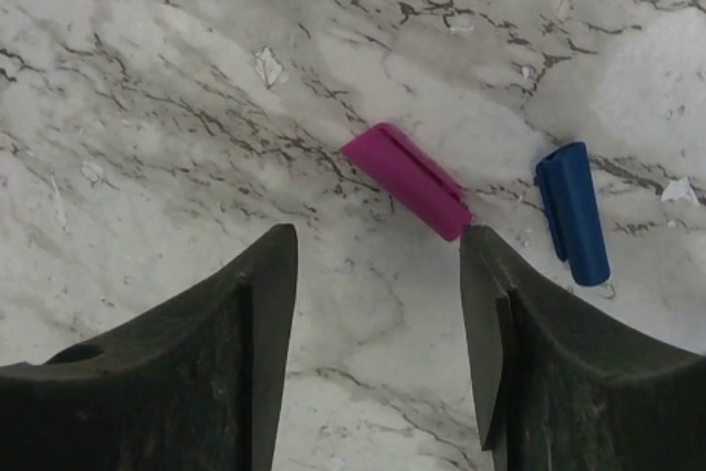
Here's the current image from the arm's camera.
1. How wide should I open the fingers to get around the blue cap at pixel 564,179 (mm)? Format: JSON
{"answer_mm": 14}
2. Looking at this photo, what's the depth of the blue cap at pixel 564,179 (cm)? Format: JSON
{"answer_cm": 16.4}
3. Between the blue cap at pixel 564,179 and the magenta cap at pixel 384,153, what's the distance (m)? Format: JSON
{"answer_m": 0.050}
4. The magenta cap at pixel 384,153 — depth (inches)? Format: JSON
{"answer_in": 6.6}
